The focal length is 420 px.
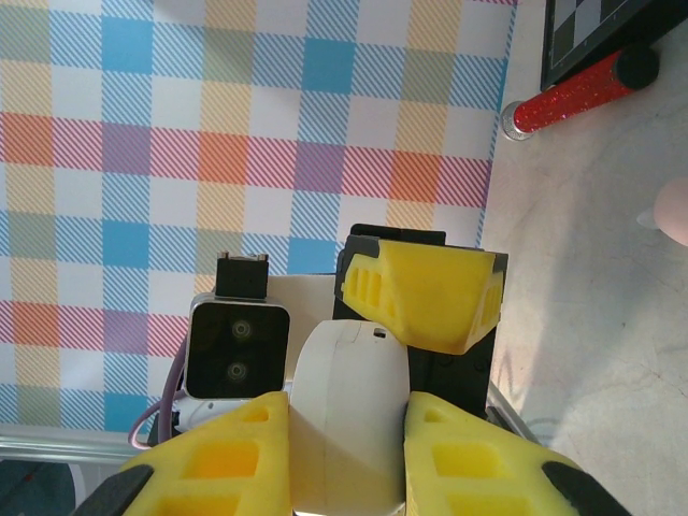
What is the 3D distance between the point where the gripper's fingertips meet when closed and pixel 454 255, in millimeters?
54

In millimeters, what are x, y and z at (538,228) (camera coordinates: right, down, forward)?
(253, -39, 534)

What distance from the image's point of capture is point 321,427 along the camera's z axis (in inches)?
3.20

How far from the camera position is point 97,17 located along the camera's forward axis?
0.724m

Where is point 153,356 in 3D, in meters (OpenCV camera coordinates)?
(-0.369, 0.193, 0.835)

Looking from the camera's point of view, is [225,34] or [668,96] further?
[225,34]

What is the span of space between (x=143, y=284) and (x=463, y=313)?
0.810 m

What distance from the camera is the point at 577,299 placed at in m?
0.437

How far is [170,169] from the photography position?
2.519ft

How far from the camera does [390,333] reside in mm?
104

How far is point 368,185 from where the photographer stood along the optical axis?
0.775 meters

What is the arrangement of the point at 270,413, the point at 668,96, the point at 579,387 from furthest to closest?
the point at 579,387 → the point at 668,96 → the point at 270,413

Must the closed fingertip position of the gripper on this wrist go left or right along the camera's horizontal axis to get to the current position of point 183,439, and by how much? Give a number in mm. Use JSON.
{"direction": "left", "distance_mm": 28}

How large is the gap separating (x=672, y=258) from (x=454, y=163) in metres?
0.482

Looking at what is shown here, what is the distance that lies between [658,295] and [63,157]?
901 mm

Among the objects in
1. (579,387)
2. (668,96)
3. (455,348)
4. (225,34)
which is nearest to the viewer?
(455,348)

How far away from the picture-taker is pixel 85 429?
2.857ft

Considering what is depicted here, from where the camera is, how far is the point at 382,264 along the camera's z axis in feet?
0.408

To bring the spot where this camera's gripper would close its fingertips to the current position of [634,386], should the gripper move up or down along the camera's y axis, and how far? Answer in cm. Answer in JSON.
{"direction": "down", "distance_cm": 7.1}

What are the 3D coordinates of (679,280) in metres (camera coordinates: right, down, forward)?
(0.256, 0.015, 0.314)

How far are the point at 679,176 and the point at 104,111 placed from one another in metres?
0.832

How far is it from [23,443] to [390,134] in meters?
0.928

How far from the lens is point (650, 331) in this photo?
33.7 centimetres

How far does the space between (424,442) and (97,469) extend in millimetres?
1009

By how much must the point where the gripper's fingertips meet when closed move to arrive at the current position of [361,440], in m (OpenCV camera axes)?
(0.003, -0.001, -0.012)

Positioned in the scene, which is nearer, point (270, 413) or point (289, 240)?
point (270, 413)

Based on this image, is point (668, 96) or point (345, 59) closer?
point (668, 96)
